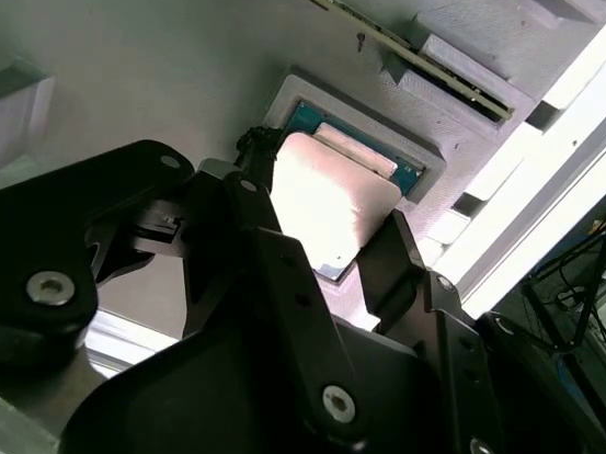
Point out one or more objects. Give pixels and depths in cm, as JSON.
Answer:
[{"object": "cpu", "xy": [330, 194], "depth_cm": 14.4}]

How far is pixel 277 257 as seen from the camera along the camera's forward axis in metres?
0.090

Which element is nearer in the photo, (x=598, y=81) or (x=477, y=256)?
(x=598, y=81)

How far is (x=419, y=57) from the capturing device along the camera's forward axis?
0.358 ft

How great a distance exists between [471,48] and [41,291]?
5.09 inches

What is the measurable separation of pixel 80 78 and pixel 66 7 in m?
0.021

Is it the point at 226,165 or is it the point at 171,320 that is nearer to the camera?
the point at 226,165

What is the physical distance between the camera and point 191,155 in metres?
0.153

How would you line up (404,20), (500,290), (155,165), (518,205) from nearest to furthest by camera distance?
(155,165) → (404,20) → (518,205) → (500,290)

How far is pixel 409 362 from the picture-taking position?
92mm

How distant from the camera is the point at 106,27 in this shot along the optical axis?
131mm

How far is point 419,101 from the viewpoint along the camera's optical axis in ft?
0.457

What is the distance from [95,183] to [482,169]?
0.425 feet

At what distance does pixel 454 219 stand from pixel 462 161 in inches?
1.13

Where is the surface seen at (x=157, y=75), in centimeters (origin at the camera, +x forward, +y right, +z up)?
(13.9, -4.7, 4.9)

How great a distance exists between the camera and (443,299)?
0.382 feet

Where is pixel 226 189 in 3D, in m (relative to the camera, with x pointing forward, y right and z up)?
(0.109, -0.019, 0.010)

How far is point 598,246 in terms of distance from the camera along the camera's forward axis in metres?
1.027
